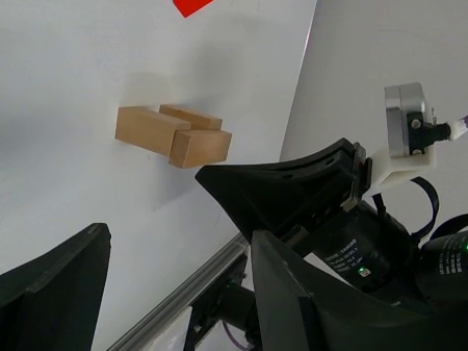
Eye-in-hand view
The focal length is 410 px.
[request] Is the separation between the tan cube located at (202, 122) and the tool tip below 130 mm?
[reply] no
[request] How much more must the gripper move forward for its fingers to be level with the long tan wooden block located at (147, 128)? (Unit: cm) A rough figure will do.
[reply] roughly 14 cm
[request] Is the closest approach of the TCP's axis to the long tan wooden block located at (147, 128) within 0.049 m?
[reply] no
